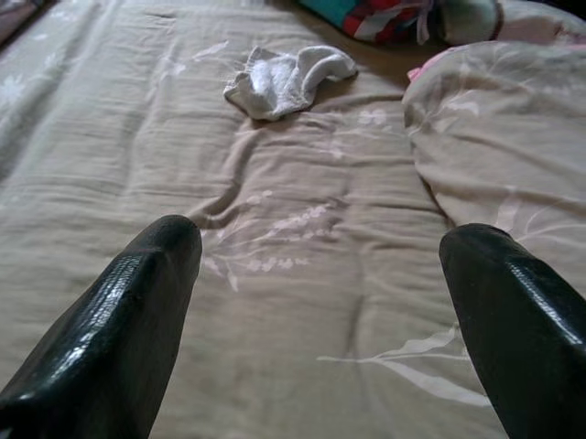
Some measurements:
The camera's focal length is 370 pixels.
- The surface at <63, 217>: how much farther than the surface at <544, 136>? Measure in centimetres. Digits only.
= 5.0
- The surface at <556, 33>: how much farther than the surface at <471, 236>? Measure in centimetres. Digits only.
= 42.5
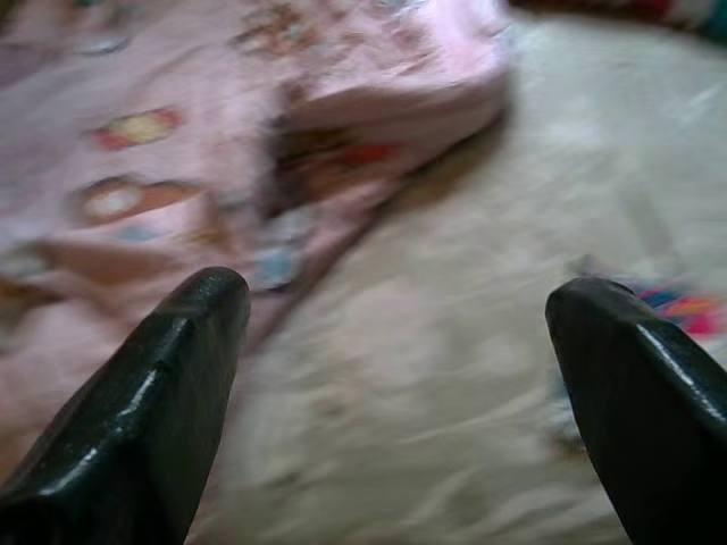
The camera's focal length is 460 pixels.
- The surface at <465, 201>: how much farther than the surface at <398, 495>? Measure in centimetres. Digits only.
= 18.5
- The surface at <458, 327>: how much farther than the surface at <24, 258>? Measure in centimetres. Digits only.
= 7.1
